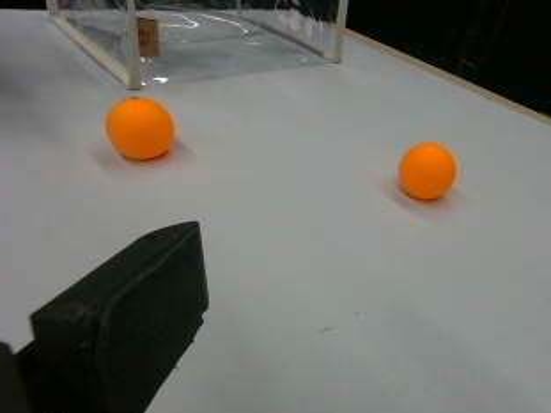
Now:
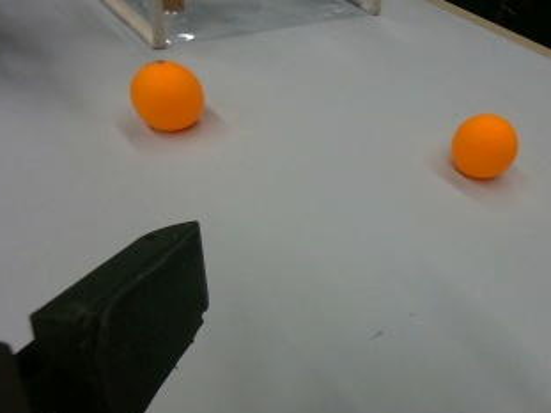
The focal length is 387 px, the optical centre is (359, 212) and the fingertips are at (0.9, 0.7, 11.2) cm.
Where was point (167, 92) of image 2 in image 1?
[140, 124]
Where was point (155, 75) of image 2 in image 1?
[129, 109]
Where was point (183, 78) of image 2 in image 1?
[155, 113]
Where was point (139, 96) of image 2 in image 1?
[113, 127]
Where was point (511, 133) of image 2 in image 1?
[449, 159]
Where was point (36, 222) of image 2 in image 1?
[8, 237]
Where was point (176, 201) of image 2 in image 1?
[144, 219]
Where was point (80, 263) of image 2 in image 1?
[50, 273]
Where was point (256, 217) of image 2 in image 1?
[218, 232]
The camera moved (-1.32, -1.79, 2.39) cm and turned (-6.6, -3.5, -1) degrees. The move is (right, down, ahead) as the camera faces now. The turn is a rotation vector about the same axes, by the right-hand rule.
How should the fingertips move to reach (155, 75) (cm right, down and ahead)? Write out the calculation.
In image 1: (129, 109)
Lens distortion: small
Corrected for the turn = (129, 109) rotated by (6.6, 3.5, 1) degrees = (154, 60)
Parallax in y = 60 − 75 = -15 px
Pixels from centre = 60 − 212 = -152 px
Depth = (focal length × move down − pixels from centre × move ahead) / parallax = (387 × (-1.79) − (-152) × 2.39) / (-15) = (-692.73 − (-363.28)) / (-15) = -329.45 / (-15) = 22.0 cm
Right of the camera ≈ -11.7 cm
Down from the camera ≈ -7.9 cm
From the fingertips = (right, down, depth) − fingertips = (-11.7, -7.9, 22.0) − (0.9, 0.7, 11.2) = (-12.6, -8.6, 10.8) cm
Between the fingers? no
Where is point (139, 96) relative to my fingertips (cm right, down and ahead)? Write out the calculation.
In image 1: (113, 127)
Lens distortion: small
Corrected for the turn = (113, 127) rotated by (6.6, 3.5, 1) degrees = (140, 79)
Parallax in y = 79 − 96 = -17 px
Pixels from centre = 79 − 212 = -133 px
Depth = (focal length × move down − pixels from centre × move ahead) / parallax = (387 × (-1.79) − (-133) × 2.39) / (-17) = (-692.73 − (-317.87)) / (-17) = -374.86 / (-17) = 22.1 cm
Right of the camera ≈ -12.7 cm
Down from the camera ≈ -6.7 cm
From the fingertips = (right, down, depth) − fingertips = (-12.7, -6.7, 22.1) − (0.9, 0.7, 11.2) = (-13.6, -7.4, 10.9) cm
Between the fingers? no
